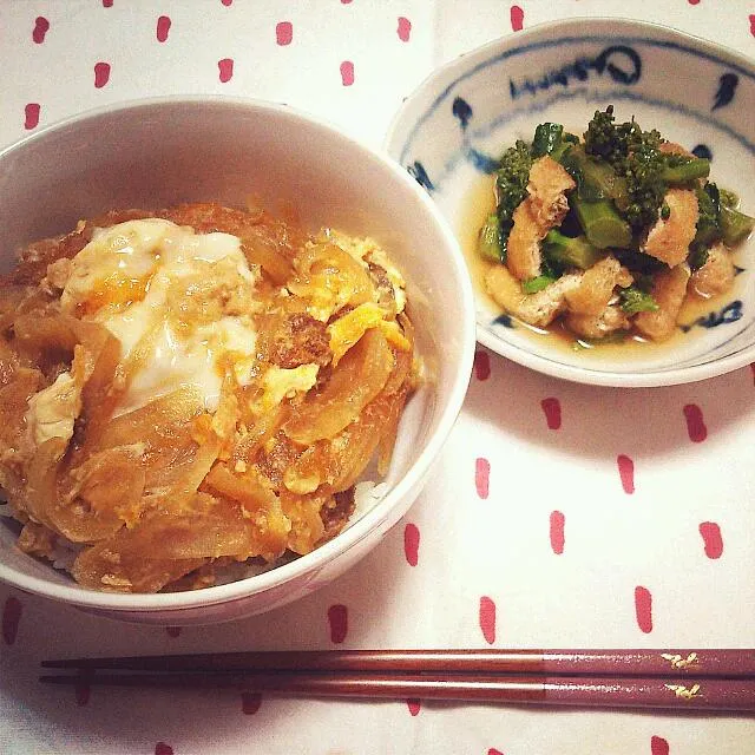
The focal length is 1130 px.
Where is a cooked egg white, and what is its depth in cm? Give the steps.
Location: (168, 306)
Edges: (94, 237), (250, 379)
Size in the image = √((250 − 94)² + (379 − 237)²) = 211 px
Physical size ≈ 5.1 cm
Distance = focal length × physical size / size in the image = 1130 × 5.1 / 211 = 27.3 cm
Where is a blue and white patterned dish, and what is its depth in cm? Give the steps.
Location: (570, 97)
Edges: (499, 40), (740, 366)
Size in the image = √((740 − 499)² + (366 − 40)²) = 405 px
Physical size ≈ 13.5 cm
Distance = focal length × physical size / size in the image = 1130 × 13.5 / 405 = 37.7 cm
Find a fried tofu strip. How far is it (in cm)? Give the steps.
Location: (537, 216)
Edges: (517, 277), (556, 162)
Size in the image = √((556 − 517)² + (277 − 162)²) = 121 px
Physical size ≈ 3.8 cm
Distance = focal length × physical size / size in the image = 1130 × 3.8 / 121 = 35.5 cm
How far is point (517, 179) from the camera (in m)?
0.363
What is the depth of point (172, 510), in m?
0.257
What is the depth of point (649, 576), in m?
0.299
